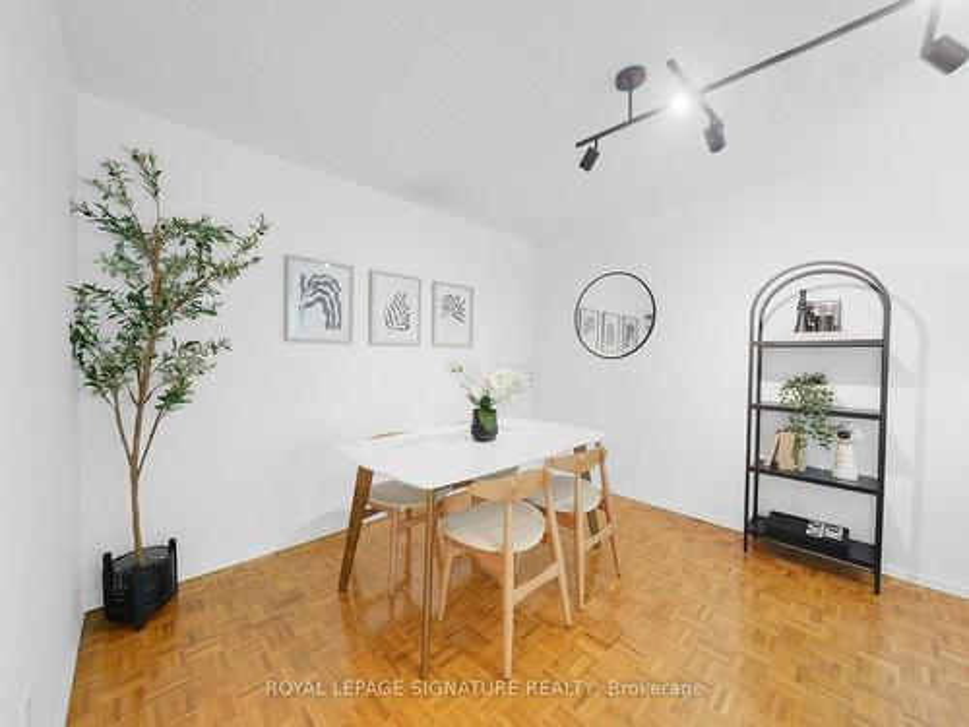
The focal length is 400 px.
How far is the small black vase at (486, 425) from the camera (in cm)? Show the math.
Edge pixels: (484, 409), (484, 442)
Real span: about 19.6 cm
Span in pixels = 442 - 409 = 33 px
Depth = focal length * real span / span in pixels = 400 * 19.6 / 33 = 237.6 cm
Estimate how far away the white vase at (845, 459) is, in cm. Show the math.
Edge pixels: (849, 430), (844, 481)
Real span: about 30.9 cm
Span in pixels = sqrt((849 - 844)^2 + (481 - 430)^2) = 51 px
Depth = focal length * real span / span in pixels = 400 * 30.9 / 51 = 242.4 cm
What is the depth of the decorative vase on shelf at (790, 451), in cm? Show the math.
Edge pixels: (787, 430), (787, 472)
Real span: about 26.8 cm
Span in pixels = 472 - 430 = 42 px
Depth = focal length * real span / span in pixels = 400 * 26.8 / 42 = 255.2 cm
